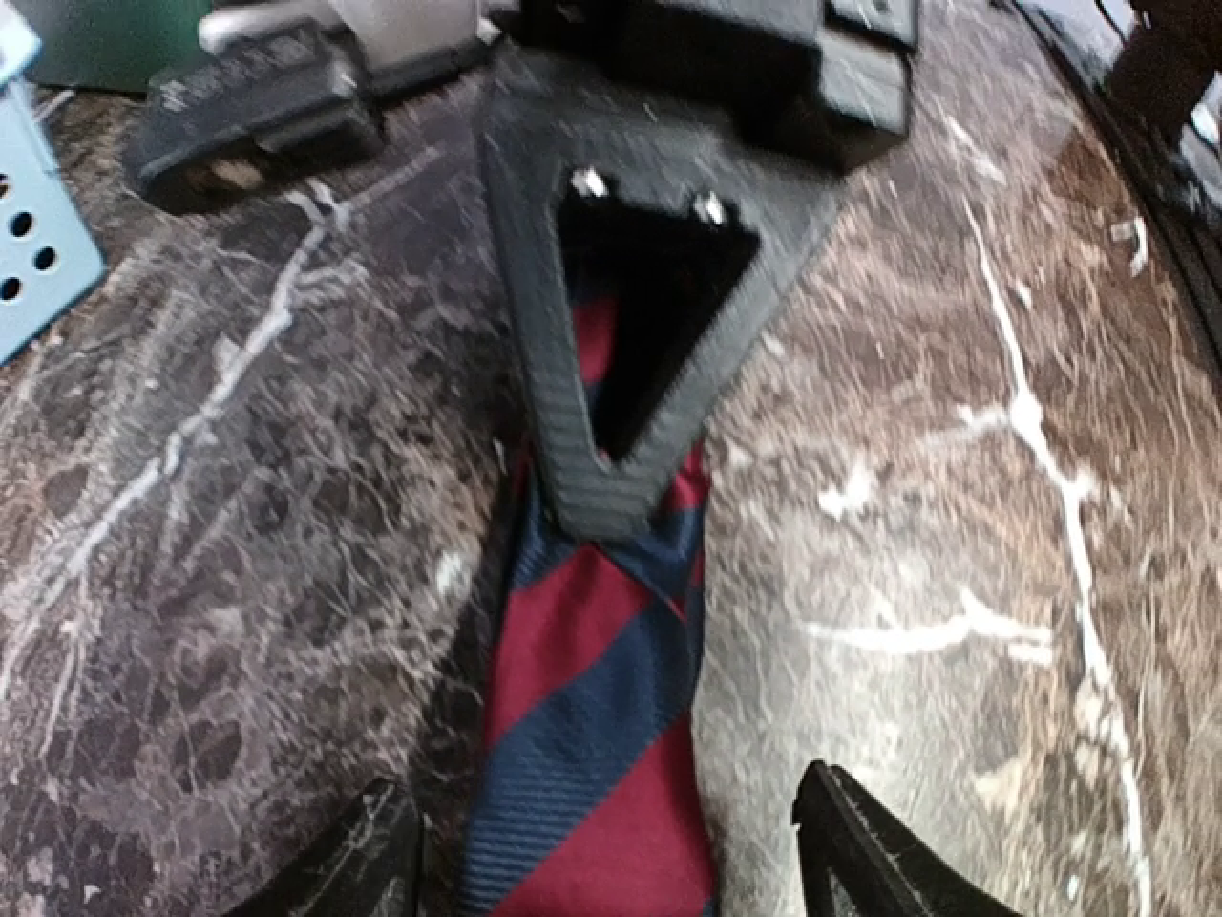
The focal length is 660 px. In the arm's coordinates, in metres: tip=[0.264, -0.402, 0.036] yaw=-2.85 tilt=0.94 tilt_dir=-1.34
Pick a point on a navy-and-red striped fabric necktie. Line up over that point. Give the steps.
Navy-and-red striped fabric necktie: pixel (587, 822)
Going straight down, the gripper lands at: (610, 808)
Gap right in the picture ≈ -0.004 m
Gap up in the picture ≈ -0.003 m
Picture right, in the arm's axes = (cos(yaw), sin(yaw)) = (cos(-2.85), sin(-2.85)) = (-0.958, -0.287)
Picture up, in the arm's axes = (-sin(yaw), cos(yaw)) = (0.287, -0.958)
Move = gap right × picture right + gap up × picture up = -0.004 × (-0.958, -0.287) + (-0.003) × (0.287, -0.958) = (0.003, 0.004) m
Goal = tip + move = (0.264, -0.402) + (0.003, 0.004) = (0.267, -0.398) m
Length of the move = √(0.003² + 0.004²) = 0.005 m
Lined up already (within 0.02 m)? 0.005 < 0.02, so yes
